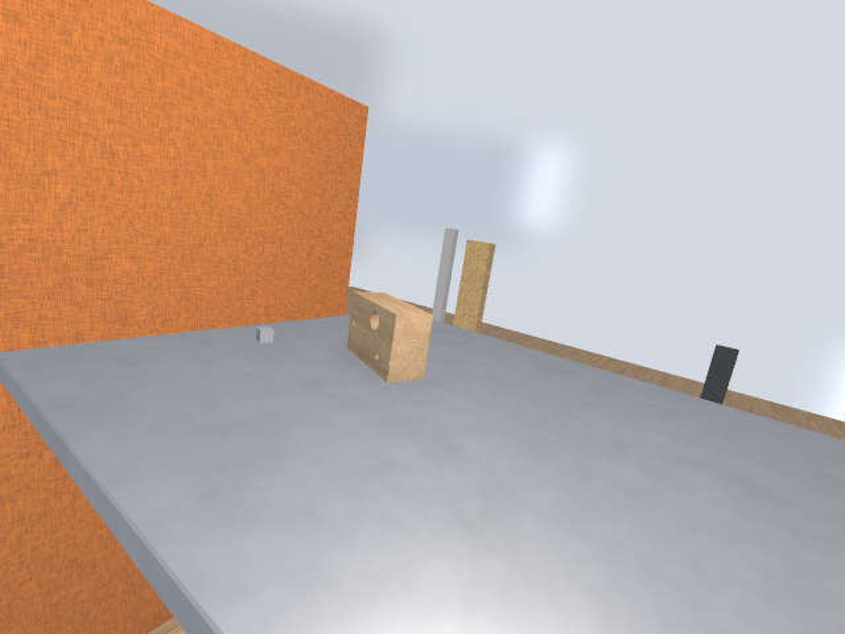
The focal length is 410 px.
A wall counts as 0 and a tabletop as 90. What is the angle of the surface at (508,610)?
90 degrees

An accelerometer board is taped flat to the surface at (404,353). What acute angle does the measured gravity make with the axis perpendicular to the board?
90 degrees

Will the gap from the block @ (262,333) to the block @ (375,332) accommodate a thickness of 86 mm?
Yes

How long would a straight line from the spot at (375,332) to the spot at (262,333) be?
211 mm

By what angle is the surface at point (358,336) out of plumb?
0 degrees

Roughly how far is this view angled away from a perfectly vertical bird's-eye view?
78 degrees

